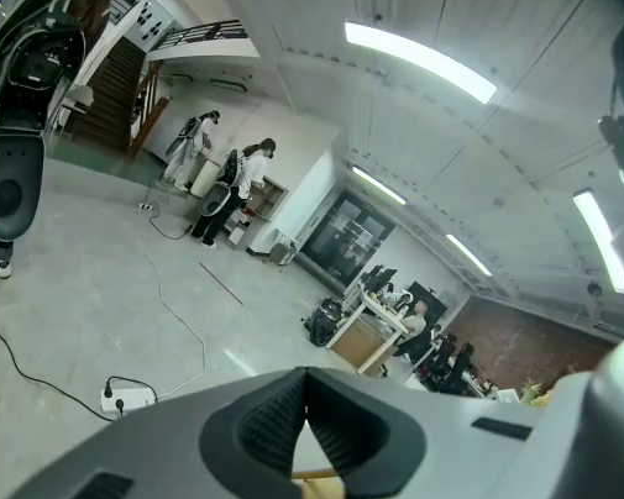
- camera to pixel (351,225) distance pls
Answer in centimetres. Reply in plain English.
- Pixel (351,225) lies at roughly 456.3 cm from the camera.
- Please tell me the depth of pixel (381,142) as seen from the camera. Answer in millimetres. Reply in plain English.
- Pixel (381,142) has a depth from the camera of 2905 mm.
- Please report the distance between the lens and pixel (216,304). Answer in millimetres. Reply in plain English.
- Along the camera's viewing axis, pixel (216,304) is 1398 mm out.
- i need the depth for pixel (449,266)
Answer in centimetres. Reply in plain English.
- The camera sees pixel (449,266) at a depth of 396.5 cm.
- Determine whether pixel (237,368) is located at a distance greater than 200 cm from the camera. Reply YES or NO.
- NO
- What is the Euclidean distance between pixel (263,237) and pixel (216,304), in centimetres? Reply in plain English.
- From pixel (263,237) to pixel (216,304) it is 193.5 cm.
